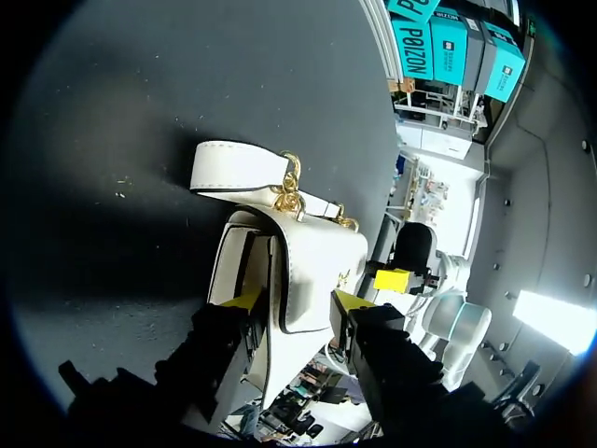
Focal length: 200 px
1. Of the point at (426,179) and the point at (435,118), which has the smaller depth?
The point at (435,118).
2. How much is the distance from the point at (457,200) to the point at (426,179) (feet)?
3.1ft.
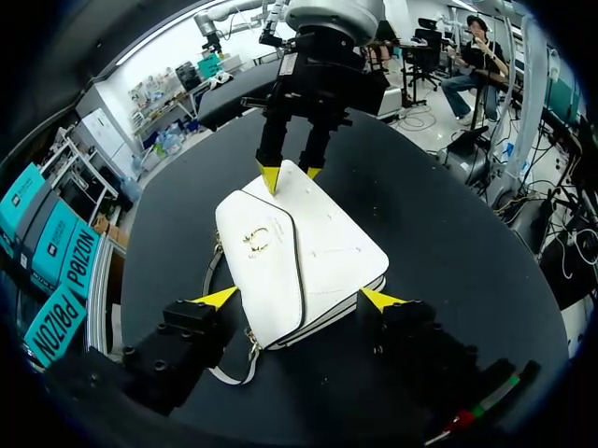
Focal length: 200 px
3. Of the point at (256,383) and the point at (444,174), which has the smaller depth?
The point at (256,383).
4. How much is the distance from the bare black tabletop seen at (448,215) to the gold clasp seen at (257,239) (feet)?
0.8ft.
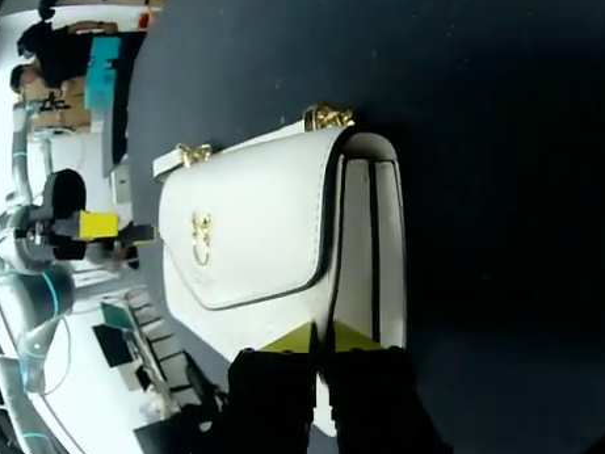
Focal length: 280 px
5. Of the point at (540,88) and the small gold clasp seen at (202,239), which has the smaller depth?
The point at (540,88).
6. How much is the distance from the point at (154,379) to the point at (146,22) (feet)?
12.6ft.
